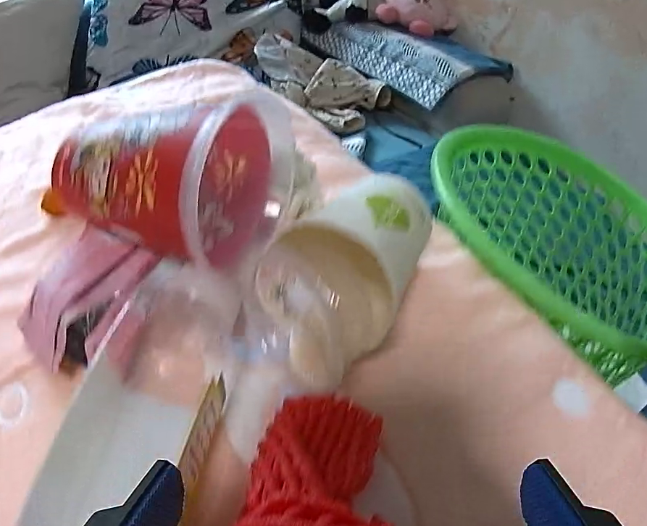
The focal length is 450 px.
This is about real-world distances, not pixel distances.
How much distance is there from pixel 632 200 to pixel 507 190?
13.6 centimetres

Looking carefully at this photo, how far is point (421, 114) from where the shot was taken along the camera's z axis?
1.027 meters

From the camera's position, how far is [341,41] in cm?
115.7

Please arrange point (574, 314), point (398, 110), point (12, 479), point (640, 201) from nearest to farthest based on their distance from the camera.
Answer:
point (12, 479)
point (574, 314)
point (640, 201)
point (398, 110)

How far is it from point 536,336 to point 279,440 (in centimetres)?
15.6

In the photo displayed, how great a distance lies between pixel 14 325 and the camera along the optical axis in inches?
8.63

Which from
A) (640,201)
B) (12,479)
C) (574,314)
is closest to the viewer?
(12,479)

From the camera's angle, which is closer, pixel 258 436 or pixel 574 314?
pixel 258 436

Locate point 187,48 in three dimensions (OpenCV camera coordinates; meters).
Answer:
(-0.346, -0.560, 1.012)

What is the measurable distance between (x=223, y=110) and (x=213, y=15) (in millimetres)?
1080

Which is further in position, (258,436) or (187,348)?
(187,348)

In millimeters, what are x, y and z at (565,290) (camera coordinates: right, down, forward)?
(278, 23, 462)

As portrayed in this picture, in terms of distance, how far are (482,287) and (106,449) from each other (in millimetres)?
218

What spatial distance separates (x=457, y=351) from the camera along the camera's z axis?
0.721ft

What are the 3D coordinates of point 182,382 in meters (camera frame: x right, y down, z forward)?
(-0.068, 0.055, 0.201)

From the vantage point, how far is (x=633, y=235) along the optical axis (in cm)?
37.8

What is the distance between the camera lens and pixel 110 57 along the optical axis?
94.9cm

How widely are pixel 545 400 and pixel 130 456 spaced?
0.669ft

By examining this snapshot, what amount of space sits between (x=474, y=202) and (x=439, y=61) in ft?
2.259

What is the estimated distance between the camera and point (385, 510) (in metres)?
0.160

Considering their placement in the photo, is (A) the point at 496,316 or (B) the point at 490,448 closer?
(B) the point at 490,448

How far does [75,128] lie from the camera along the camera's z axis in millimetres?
397

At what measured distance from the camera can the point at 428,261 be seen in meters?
0.263
